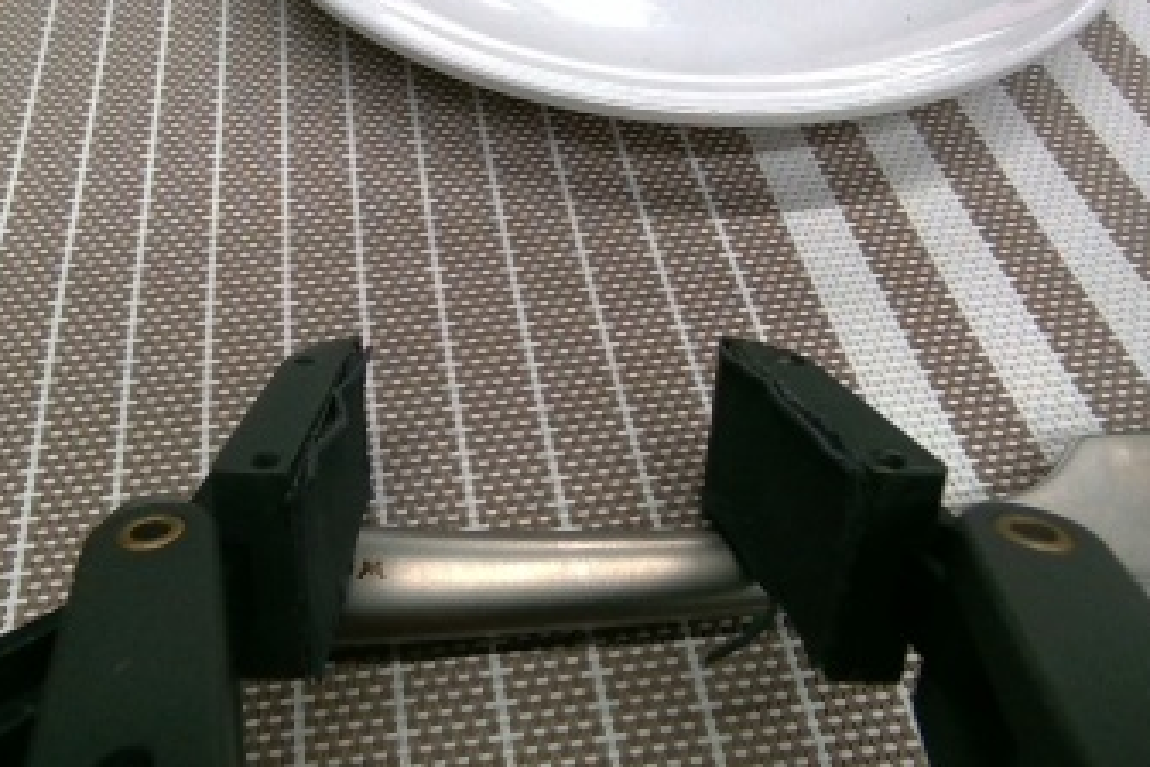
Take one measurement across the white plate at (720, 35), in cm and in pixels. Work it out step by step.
Real size: about 12.4 cm
Opposite edges: (367, 34), (1069, 34)
Apparent size = 1069 - 367 = 702 px
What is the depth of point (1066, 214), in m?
0.13
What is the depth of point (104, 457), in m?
0.11
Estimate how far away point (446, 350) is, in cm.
12.0
